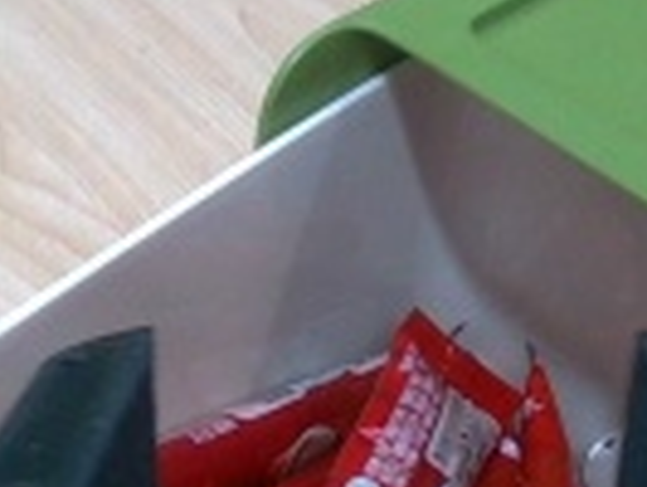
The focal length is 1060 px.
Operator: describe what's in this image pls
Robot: Looking down between dark gripper fingers into a white container with a green flap or lid at the top, holding some red packets, with a light wood-look surface outside.
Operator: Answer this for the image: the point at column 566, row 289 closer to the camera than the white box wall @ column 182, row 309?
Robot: no
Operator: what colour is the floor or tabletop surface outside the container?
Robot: It's a light beige wood tone.
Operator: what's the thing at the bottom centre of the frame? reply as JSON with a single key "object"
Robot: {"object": "red packet with white printing"}
